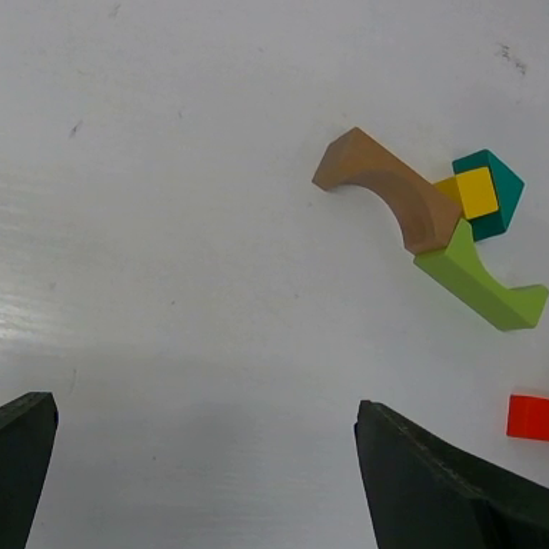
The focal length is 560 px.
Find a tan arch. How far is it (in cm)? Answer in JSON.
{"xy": [356, 160], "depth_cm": 27.2}
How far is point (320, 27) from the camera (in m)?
0.294
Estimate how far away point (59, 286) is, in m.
0.241
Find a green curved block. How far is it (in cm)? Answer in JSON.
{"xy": [508, 308], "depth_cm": 30.8}
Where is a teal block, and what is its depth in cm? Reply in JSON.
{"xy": [508, 185], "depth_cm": 30.7}
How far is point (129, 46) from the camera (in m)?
0.256
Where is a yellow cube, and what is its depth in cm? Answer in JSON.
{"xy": [471, 186], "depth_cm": 29.8}
